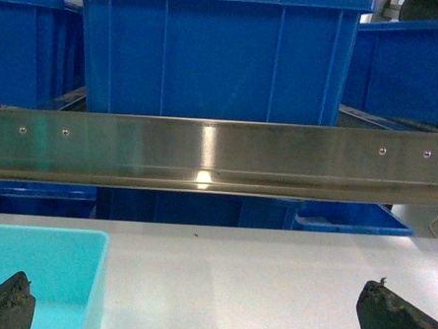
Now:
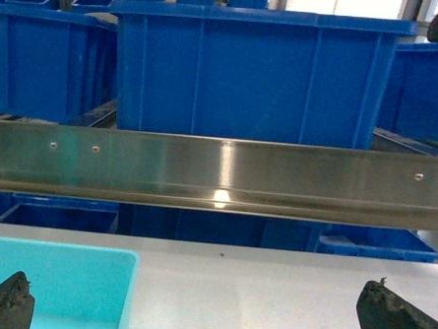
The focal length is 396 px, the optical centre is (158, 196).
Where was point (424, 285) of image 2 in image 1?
[391, 257]
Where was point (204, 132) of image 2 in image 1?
[173, 113]
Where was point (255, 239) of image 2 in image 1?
[232, 221]
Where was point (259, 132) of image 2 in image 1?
[228, 112]
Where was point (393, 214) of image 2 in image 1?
[359, 189]
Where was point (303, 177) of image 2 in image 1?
[272, 155]
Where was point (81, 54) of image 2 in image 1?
[49, 38]
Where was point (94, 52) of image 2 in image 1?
[64, 36]
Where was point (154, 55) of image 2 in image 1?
[120, 36]
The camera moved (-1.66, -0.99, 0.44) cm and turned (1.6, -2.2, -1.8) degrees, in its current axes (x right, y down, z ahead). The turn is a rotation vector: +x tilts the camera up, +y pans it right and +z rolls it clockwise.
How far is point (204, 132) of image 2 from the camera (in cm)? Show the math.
In image 1: (173, 113)
Lens distortion: small
Corrected for the turn = (173, 113) rotated by (-1.6, 2.2, 1.8) degrees = (191, 125)
Parallax in x = 191 - 204 = -13 px
Pixels from centre = 191 - 158 = 33 px
Depth = (focal length · move right - pixels from centre · move ahead) / parallax = (396 · (-1.66) - 33 · 0.44) / (-13) = (-657.36 - 14.52) / (-13) = -671.88 / (-13) = 51.7 cm
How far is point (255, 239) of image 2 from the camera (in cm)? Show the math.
In image 1: (232, 221)
Lens distortion: small
Corrected for the turn = (232, 221) rotated by (-1.6, 2.2, 1.8) degrees = (247, 235)
Parallax in x = 247 - 255 = -8 px, too small to triangulate
Depth ≈ 89.2 cm
